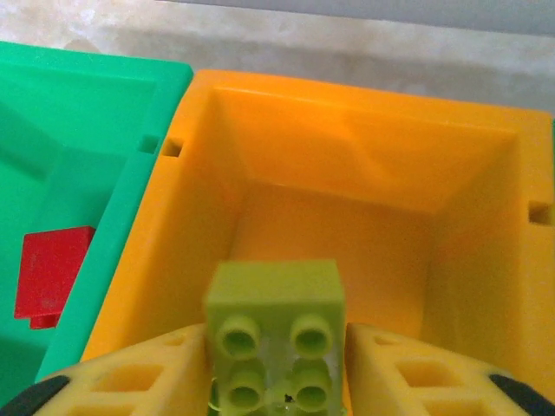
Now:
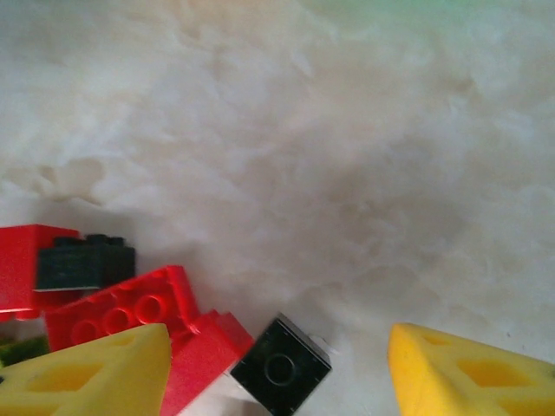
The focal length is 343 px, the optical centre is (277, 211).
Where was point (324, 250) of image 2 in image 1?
out of view
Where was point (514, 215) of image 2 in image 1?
out of view
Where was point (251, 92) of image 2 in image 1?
out of view
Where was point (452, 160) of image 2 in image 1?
out of view
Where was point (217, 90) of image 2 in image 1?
out of view
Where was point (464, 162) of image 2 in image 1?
out of view
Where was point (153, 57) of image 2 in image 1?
out of view
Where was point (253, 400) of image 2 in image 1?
out of view
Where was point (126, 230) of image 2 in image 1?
out of view
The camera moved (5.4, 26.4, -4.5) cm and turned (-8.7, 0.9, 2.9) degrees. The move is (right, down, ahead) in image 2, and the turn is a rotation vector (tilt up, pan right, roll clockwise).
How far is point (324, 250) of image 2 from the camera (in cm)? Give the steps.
Match in image 1: out of view, so can't triangulate
Depth ~ 17.3 cm
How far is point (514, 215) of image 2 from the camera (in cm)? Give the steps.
Match in image 1: out of view, so can't triangulate
Depth ~ 16.7 cm
